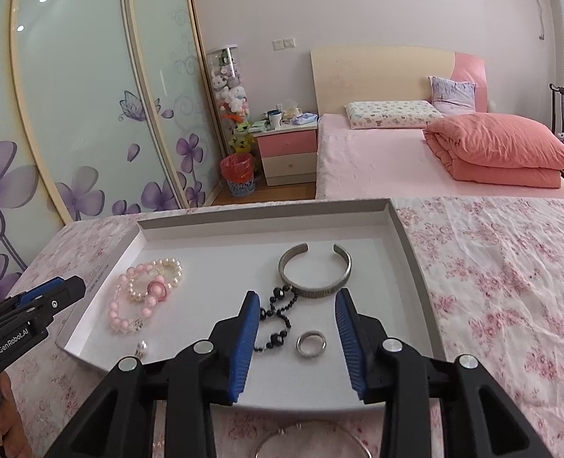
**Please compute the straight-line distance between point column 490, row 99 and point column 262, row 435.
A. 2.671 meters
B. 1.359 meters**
A

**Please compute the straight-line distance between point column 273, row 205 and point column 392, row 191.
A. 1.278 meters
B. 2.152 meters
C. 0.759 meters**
C

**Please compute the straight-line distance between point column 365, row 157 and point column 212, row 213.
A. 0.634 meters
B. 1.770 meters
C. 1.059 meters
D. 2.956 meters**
C

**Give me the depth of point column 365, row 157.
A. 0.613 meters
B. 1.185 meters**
B

